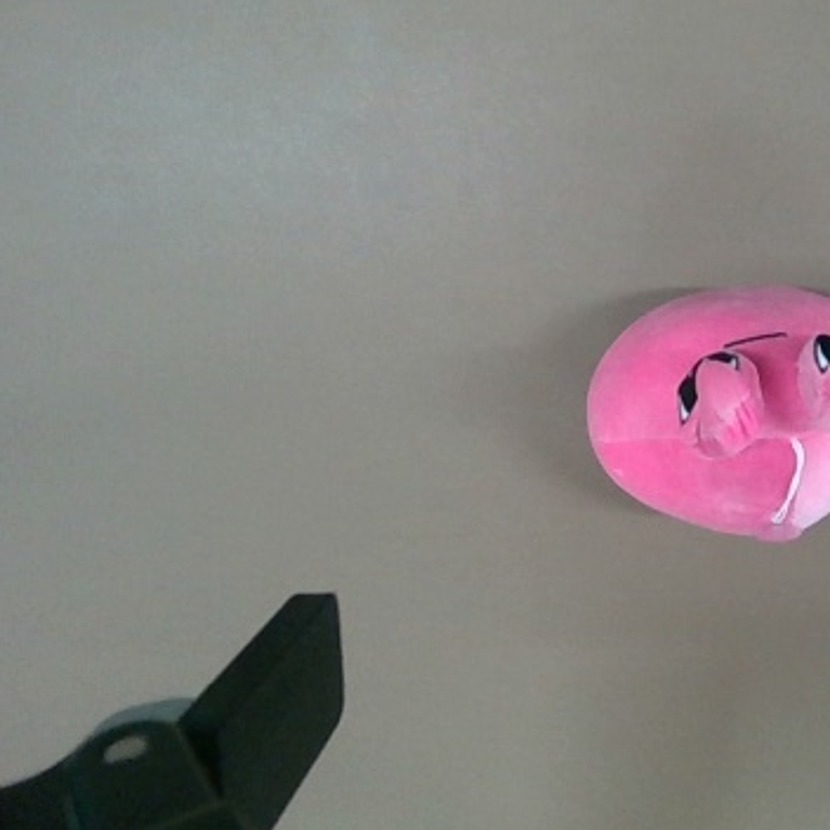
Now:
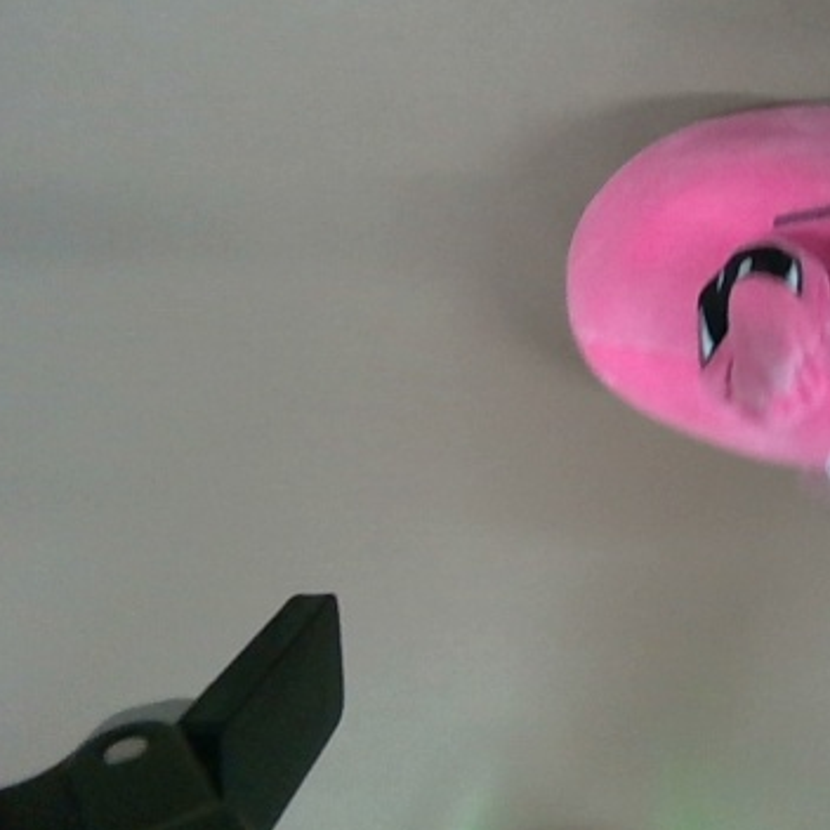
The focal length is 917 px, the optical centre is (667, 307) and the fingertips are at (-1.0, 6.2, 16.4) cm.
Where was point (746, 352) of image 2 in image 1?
[706, 405]
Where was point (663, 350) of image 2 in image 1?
[657, 437]
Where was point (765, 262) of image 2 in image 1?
[716, 357]
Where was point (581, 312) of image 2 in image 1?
[599, 423]
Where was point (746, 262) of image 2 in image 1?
[705, 359]
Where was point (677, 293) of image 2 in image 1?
[665, 395]
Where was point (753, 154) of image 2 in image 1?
[709, 309]
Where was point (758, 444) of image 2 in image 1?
[724, 509]
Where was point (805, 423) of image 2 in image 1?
[751, 473]
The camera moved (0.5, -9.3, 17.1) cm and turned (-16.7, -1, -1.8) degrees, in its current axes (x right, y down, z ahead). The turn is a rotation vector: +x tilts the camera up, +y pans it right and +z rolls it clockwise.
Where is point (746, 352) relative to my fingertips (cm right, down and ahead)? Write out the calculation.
Same point in image 1: (706, 405)
Lens distortion: small
With the camera's turn undone = (706, 405) rotated by (16.7, 1, 1.8) degrees = (724, 137)
Shift in y = 137 - 352 = -215 px
Pixels from centre = 137 - 307 = -170 px
Depth = (focal length · move down - pixels from centre · move ahead) / shift = (917 · (-9.3) - (-170) · 17.1) / (-215) = (-8528.1 - (-2907)) / (-215) = -5621.1 / (-215) = 26.1 cm
Right of the camera = (x - centre x) · depth / focal length = (746 - 667) · 26.1 / 917 = 2.2 cm
Down from the camera = (y - centre y) · depth / focal length = (352 - 307) · 26.1 / 917 = 1.3 cm
From the fingertips = (right, down, depth) - fingertips = (2.2, 1.3, 26.1) - (-1.0, 6.2, 16.4) = (3.2, -4.9, 9.7) cm
Would closing now pinch that exact spot? no
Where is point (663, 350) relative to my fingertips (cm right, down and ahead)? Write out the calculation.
Same point in image 1: (657, 437)
Lens distortion: small
With the camera's turn undone = (657, 437) rotated by (16.7, 1, 1.8) degrees = (673, 168)
Shift in y = 168 - 350 = -182 px
Pixels from centre = 168 - 307 = -139 px
Depth = (focal length · move down - pixels from centre · move ahead) / shift = (917 · (-9.3) - (-139) · 17.1) / (-182) = (-8528.1 - (-2376.9)) / (-182) = -6151.2 / (-182) = 33.8 cm
Right of the camera = (x - centre x) · depth / focal length = (663 - 667) · 33.8 / 917 = -0.1 cm
Down from the camera = (y - centre y) · depth / focal length = (350 - 307) · 33.8 / 917 = 1.6 cm
From the fingertips = (right, down, depth) - fingertips = (-0.1, 1.6, 33.8) - (-1.0, 6.2, 16.4) = (0.9, -4.6, 17.4) cm
Would closing now pinch that exact spot? no
